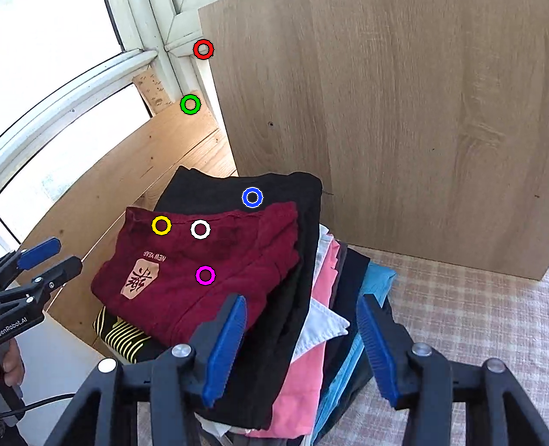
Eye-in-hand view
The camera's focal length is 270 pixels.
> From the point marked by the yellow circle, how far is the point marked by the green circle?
315 mm
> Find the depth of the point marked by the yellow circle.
263 mm
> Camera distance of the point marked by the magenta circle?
210 mm
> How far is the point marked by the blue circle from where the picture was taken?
271 mm
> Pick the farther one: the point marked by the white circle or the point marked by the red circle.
The point marked by the red circle
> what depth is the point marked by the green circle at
469 mm
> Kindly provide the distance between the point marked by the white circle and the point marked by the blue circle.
65 mm
